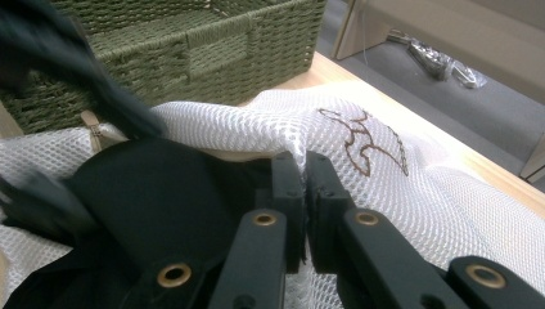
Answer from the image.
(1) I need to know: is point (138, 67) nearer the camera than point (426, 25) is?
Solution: Yes.
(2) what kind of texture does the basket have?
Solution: it has a woven, braided texture.
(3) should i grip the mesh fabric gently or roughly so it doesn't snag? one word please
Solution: gently
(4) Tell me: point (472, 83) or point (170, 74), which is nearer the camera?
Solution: Point (170, 74) is nearer the lens.
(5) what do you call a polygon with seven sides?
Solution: a heptagon
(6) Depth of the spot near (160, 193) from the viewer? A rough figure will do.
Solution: It's about 13 cm away.
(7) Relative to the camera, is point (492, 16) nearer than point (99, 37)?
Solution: No.
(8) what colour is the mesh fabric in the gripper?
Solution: the mesh fabric is white.
